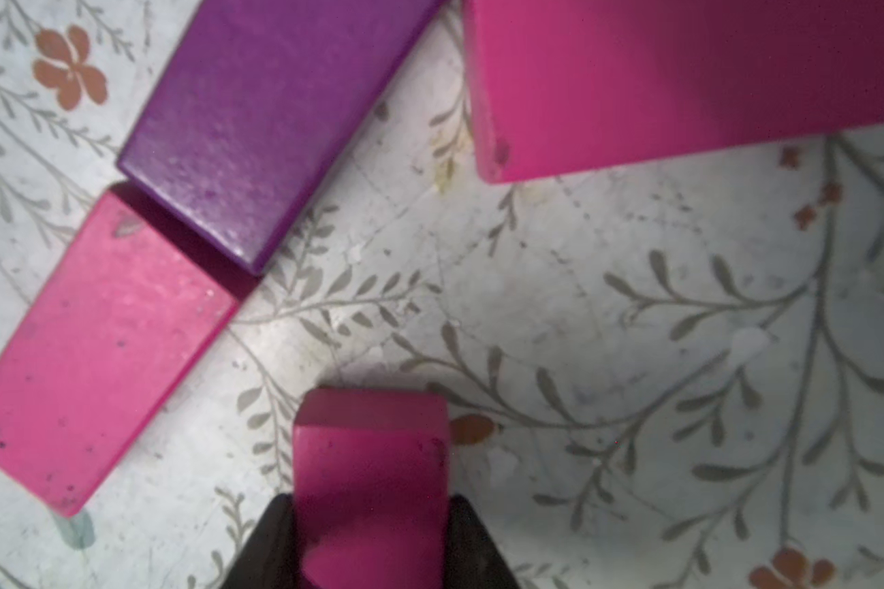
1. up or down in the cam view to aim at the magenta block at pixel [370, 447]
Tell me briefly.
Go up.
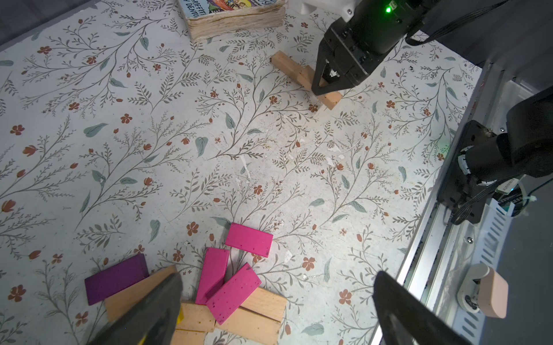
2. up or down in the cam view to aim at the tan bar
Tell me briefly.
Go down.
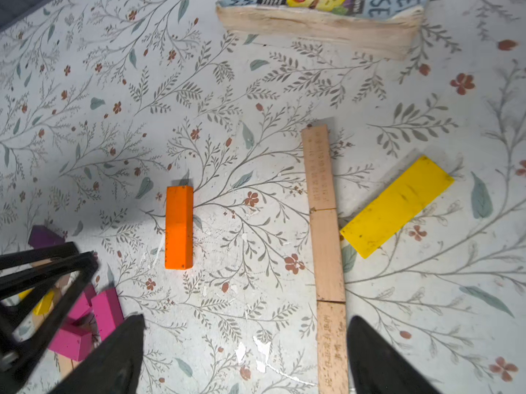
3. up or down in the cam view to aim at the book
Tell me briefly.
Go up.
